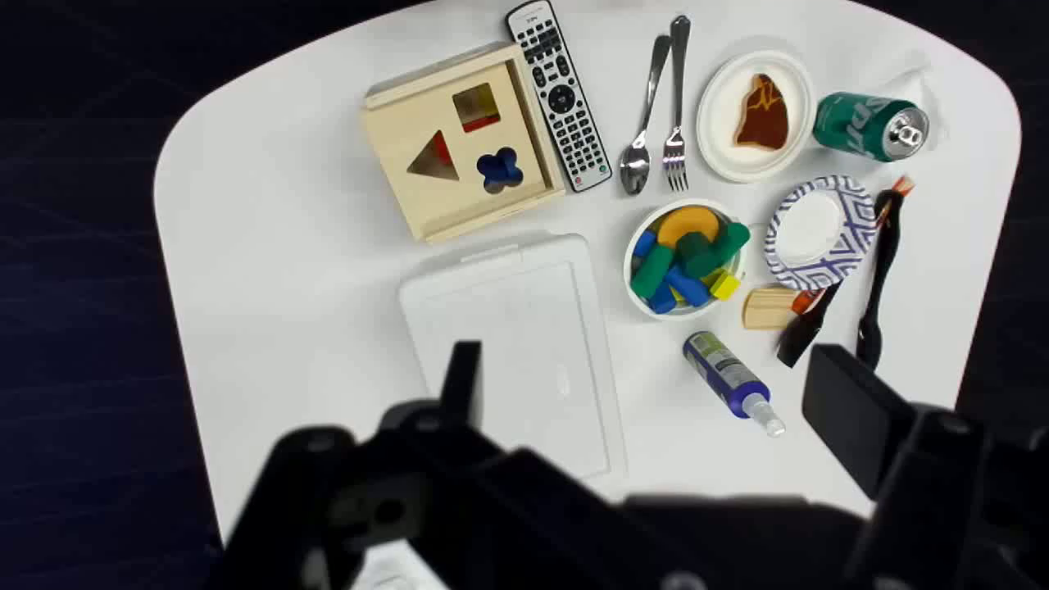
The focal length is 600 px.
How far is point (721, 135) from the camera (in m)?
0.71
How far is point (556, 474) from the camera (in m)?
0.09
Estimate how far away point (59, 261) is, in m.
1.33
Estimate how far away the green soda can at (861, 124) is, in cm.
64.9
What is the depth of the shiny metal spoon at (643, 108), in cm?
64.9
